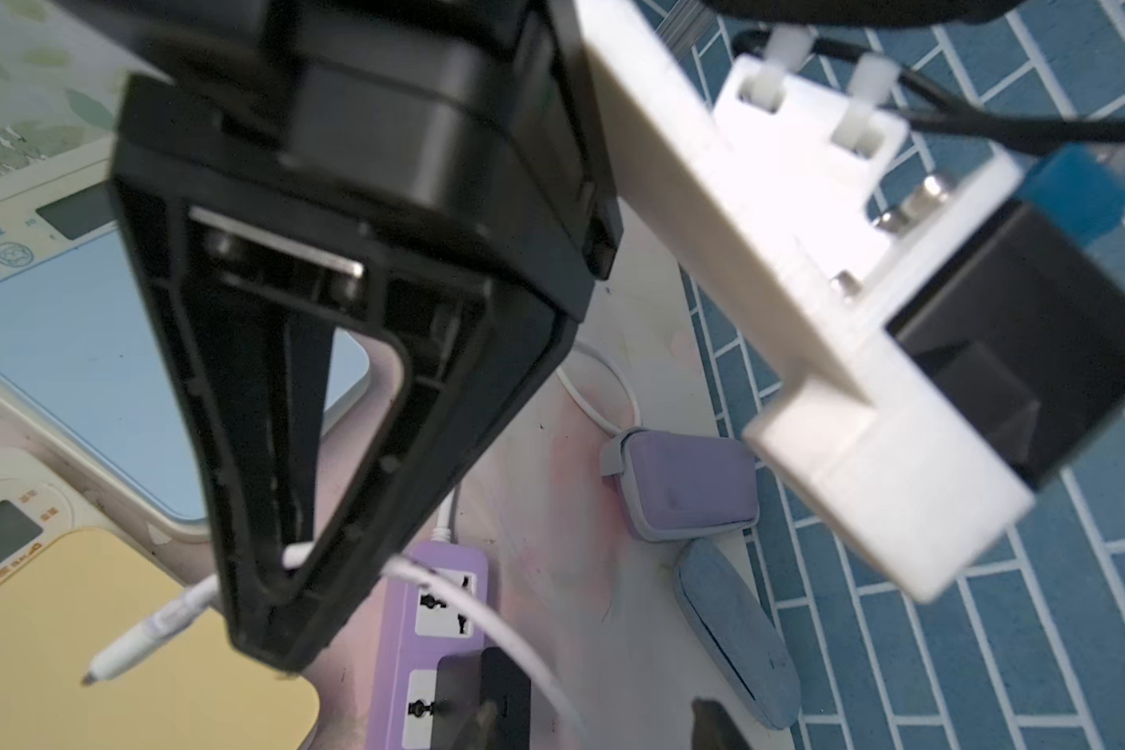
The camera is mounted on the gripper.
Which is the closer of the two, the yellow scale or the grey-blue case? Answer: yellow scale
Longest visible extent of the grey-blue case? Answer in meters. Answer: 0.164
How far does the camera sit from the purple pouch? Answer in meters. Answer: 0.455
